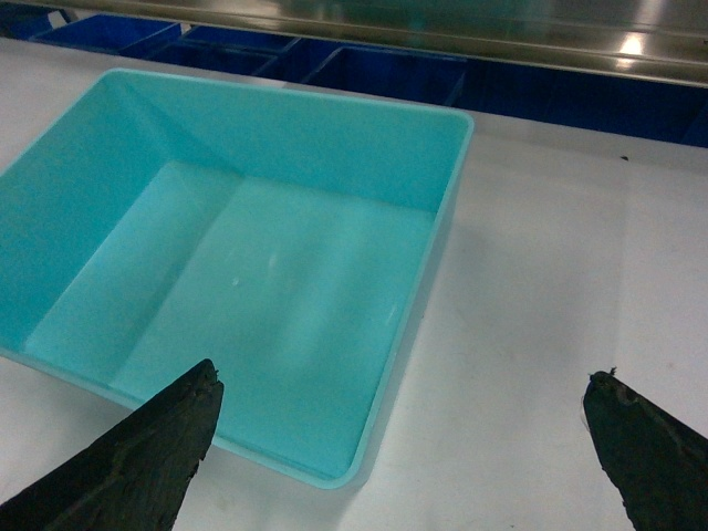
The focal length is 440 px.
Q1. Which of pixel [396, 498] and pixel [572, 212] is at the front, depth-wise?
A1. pixel [396, 498]

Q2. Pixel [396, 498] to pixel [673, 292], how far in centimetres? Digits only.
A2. 24.3

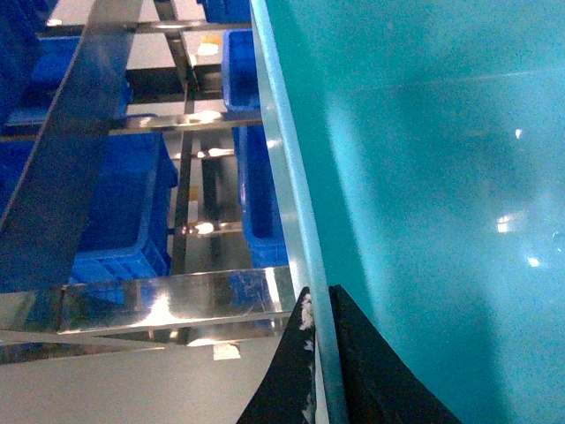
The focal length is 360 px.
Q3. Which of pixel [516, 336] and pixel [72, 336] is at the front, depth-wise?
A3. pixel [516, 336]

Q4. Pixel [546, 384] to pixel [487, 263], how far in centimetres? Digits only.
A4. 6.0

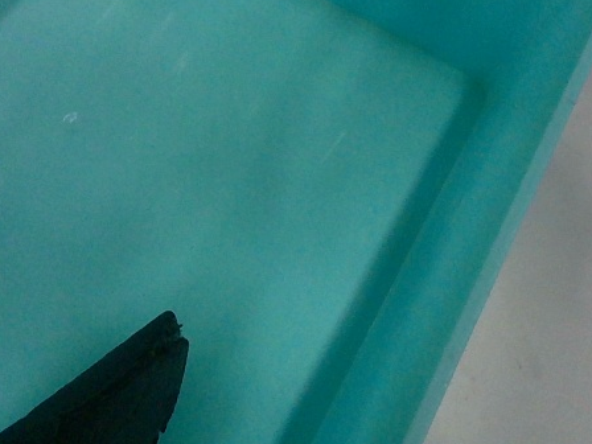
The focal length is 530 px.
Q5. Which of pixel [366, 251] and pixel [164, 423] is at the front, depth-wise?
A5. pixel [164, 423]

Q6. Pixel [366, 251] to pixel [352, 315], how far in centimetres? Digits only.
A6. 2.7

